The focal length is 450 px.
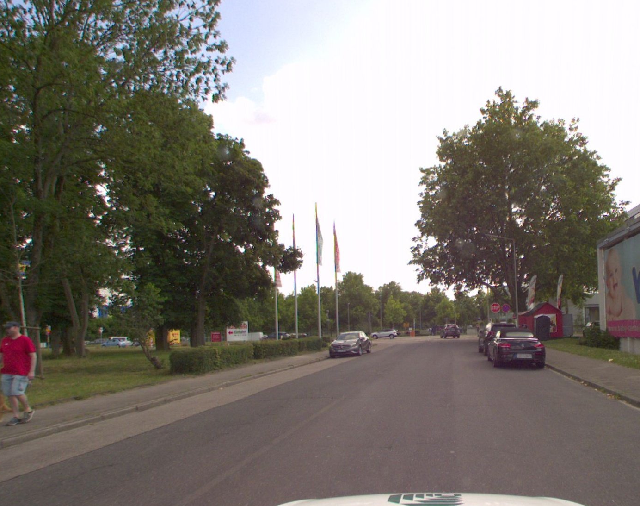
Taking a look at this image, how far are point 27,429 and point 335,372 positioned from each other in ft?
29.4

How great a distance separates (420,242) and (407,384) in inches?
1523

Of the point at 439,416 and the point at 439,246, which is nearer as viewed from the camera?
the point at 439,416

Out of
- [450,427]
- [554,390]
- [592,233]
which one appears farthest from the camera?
[592,233]

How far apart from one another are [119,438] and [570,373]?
1139 cm

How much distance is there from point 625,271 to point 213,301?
2943cm

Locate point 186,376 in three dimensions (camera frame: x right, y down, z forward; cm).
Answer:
(-456, 435, 1678)

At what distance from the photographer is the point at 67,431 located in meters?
9.02

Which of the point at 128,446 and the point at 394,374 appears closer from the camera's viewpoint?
the point at 128,446

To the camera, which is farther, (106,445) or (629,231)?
(629,231)

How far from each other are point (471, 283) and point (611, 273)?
19.4 metres

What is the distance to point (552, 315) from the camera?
3397 cm

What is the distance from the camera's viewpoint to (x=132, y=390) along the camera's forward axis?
13.8 meters

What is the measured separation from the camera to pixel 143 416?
9.77 metres

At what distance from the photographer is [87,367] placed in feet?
73.1

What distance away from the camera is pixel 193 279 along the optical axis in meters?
41.4

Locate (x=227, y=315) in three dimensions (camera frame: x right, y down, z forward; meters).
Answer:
(-8.02, 5.69, 43.12)

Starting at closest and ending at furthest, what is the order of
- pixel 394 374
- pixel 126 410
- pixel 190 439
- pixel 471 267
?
pixel 190 439, pixel 126 410, pixel 394 374, pixel 471 267

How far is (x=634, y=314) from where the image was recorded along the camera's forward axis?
2317cm

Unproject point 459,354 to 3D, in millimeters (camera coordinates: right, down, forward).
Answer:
(7028, 4999, 21376)

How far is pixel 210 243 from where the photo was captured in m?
39.0

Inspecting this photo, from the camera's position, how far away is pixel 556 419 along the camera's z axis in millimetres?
6141

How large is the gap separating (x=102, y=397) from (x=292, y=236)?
30.9m
